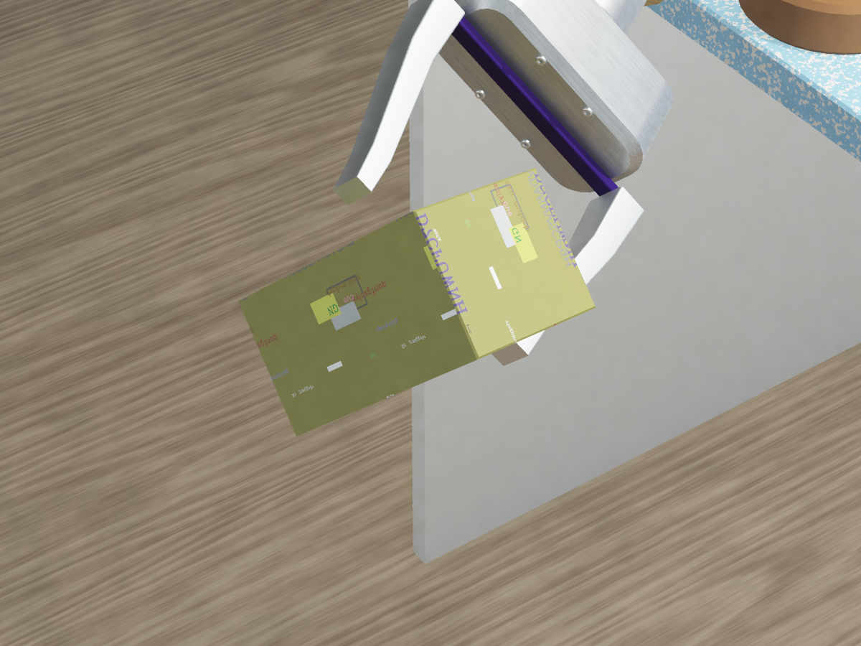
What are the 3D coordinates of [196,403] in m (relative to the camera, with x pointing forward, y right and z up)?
(2.180, -0.236, -0.082)

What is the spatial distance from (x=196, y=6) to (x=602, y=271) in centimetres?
98.6

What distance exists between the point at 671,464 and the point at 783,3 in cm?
89.7

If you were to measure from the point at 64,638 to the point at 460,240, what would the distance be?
116.4 centimetres

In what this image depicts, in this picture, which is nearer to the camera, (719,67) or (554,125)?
(554,125)

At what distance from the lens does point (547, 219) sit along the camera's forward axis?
0.922 m

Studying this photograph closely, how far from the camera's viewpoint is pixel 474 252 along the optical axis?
887mm

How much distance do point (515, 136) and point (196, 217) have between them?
4.545 feet

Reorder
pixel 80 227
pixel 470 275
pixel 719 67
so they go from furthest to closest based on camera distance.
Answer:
pixel 80 227
pixel 719 67
pixel 470 275

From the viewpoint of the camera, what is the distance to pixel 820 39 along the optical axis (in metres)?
1.282

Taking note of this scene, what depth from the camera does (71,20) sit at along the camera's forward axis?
2.703m

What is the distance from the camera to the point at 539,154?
1.056m

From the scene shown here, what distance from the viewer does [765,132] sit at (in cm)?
194.7

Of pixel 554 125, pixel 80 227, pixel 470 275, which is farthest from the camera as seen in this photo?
pixel 80 227

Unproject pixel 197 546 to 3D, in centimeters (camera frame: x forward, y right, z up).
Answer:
(203.4, -21.9, -21.1)

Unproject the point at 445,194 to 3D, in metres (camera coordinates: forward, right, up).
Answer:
(1.743, 0.012, 0.103)

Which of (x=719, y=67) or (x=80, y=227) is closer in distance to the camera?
(x=719, y=67)

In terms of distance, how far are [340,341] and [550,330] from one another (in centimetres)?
101.5

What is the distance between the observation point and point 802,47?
129.2cm

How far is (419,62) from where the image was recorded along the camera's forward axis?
38.42 inches

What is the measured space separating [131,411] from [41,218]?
0.338 m

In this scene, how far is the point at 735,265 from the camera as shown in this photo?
203.6cm

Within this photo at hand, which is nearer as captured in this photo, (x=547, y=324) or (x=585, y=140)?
(x=547, y=324)
